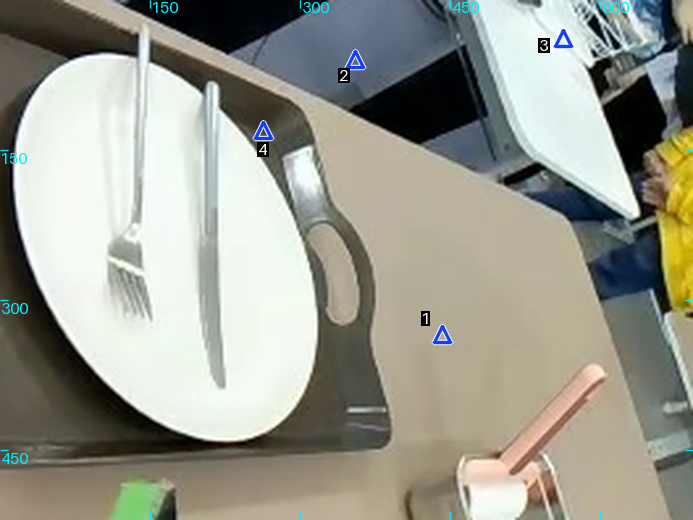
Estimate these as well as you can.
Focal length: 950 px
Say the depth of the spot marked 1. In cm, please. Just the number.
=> 87
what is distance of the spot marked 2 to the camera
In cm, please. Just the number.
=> 289
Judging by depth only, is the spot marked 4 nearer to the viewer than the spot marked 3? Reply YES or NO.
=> YES
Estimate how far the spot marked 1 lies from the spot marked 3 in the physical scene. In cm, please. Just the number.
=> 110
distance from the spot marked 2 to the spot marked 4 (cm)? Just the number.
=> 222
